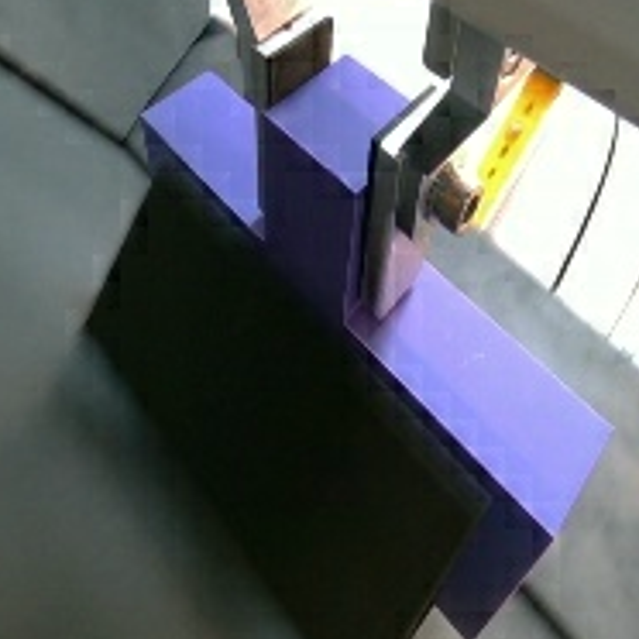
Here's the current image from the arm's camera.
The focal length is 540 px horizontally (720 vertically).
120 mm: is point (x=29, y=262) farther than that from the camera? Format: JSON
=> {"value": true}
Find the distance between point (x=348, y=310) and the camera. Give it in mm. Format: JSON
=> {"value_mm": 143}
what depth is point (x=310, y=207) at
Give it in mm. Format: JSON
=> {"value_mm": 131}
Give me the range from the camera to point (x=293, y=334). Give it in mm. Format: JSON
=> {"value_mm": 143}
